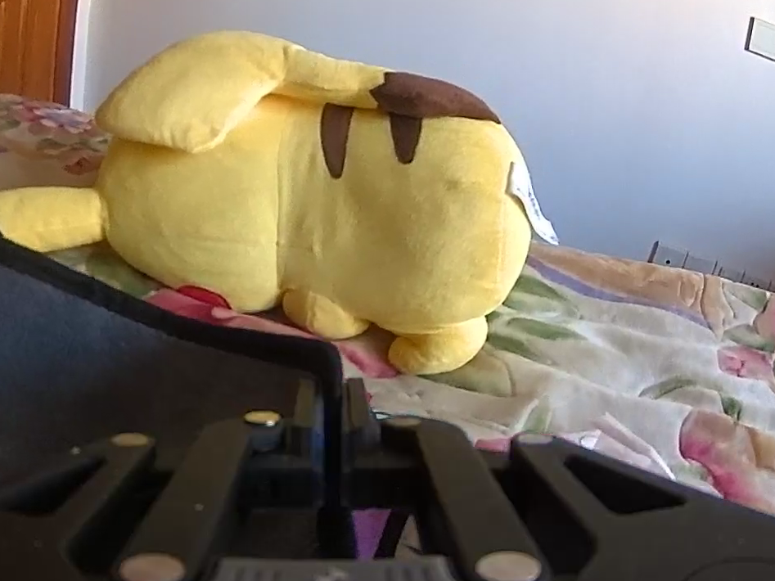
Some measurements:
- If the robot turns its camera a little to the right, does the yellow plush toy move toward the middle of the view?
- no
- Would a person facing the camera need to reach to their left to get the yellow plush toy?
- no
